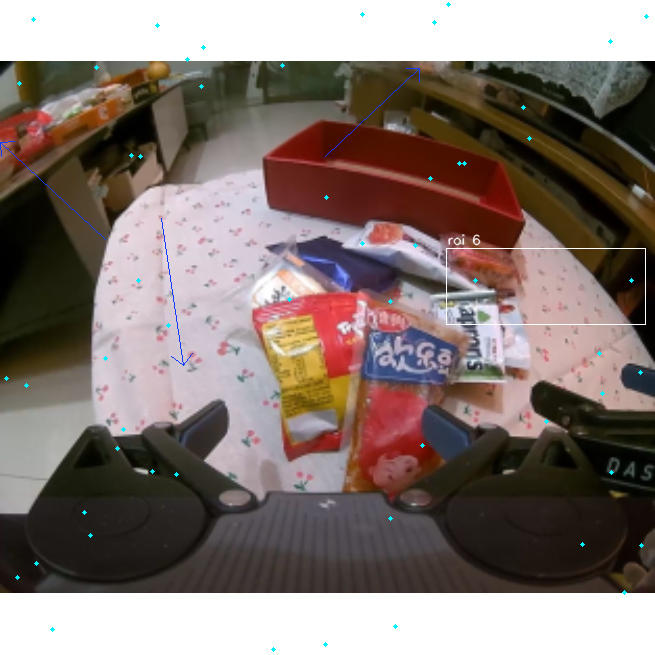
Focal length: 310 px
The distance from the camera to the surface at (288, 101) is 200 centimeters.
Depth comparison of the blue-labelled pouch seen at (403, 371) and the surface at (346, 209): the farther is the surface at (346, 209).
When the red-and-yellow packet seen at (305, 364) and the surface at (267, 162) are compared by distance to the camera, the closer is the red-and-yellow packet seen at (305, 364).
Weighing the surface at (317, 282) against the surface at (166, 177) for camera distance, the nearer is the surface at (317, 282).
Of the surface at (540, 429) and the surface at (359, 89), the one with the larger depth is the surface at (359, 89).
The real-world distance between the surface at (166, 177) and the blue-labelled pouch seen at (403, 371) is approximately 133 centimeters.
